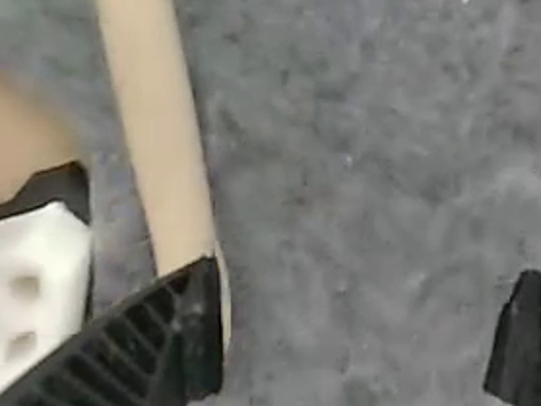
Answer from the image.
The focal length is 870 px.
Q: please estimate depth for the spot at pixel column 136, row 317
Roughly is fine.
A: 5 in
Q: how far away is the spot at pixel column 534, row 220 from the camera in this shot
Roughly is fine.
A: 6 in
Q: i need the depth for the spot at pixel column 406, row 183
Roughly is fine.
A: 6 in
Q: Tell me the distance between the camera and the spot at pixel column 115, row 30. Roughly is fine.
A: 5 in
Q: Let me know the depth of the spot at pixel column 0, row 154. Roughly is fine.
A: 6 in
